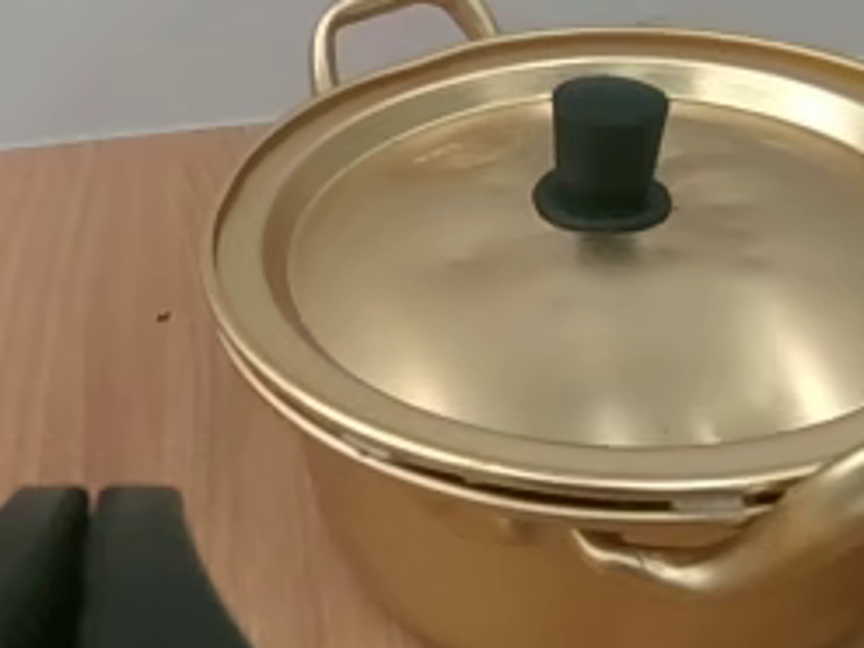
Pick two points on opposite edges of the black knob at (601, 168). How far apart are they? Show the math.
True span ≈ 3.2 cm
Edges: (601, 75), (601, 232)
Span in pixels = 232 − 75 = 157 px
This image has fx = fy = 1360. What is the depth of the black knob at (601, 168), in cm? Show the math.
Distance from the camera = focal length × true span ÷ span in pixels = 1360 × 3.2 ÷ 157 = 27.7 cm
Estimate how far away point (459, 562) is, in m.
0.248
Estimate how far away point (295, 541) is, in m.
0.316
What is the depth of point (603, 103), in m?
0.269
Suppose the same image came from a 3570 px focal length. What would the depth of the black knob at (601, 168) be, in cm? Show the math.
Distance from the camera = focal length × true span ÷ span in pixels = 3570 × 3.2 ÷ 157 = 72.8 cm
